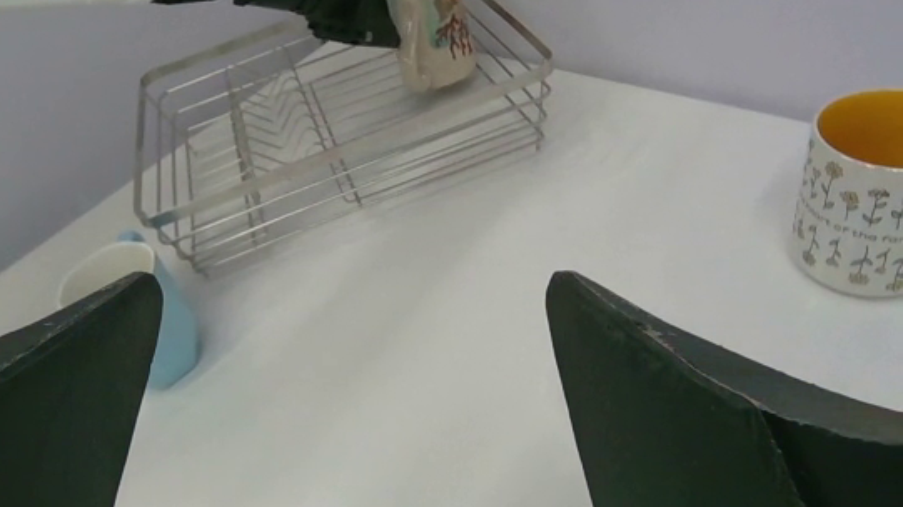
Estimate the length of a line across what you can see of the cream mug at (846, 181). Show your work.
Physical size: about 13.4 cm
Endpoints: (846, 97), (846, 292)
Size in pixels = 292 - 97 = 195 px
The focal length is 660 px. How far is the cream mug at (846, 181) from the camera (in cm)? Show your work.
Depth = focal length * physical size / size in pixels = 660 * 13.4 / 195 = 45.4 cm
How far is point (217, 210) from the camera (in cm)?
72.5
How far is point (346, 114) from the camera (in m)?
0.816
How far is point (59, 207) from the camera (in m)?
0.837
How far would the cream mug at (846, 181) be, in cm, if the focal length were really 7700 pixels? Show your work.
Depth = focal length * physical size / size in pixels = 7700 * 13.4 / 195 = 529.1 cm
